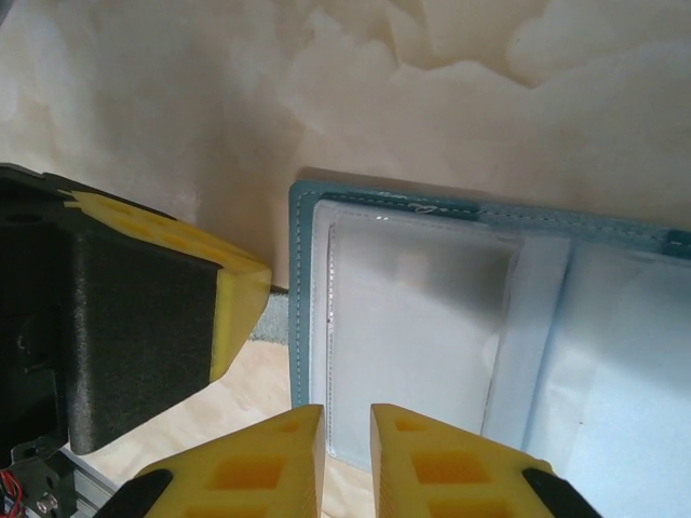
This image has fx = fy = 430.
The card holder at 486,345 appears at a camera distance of 12.5 centimetres.
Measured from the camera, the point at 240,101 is 13.7 centimetres away.
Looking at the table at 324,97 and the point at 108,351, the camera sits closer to the point at 108,351.
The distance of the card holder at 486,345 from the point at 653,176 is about 6.0 centimetres.
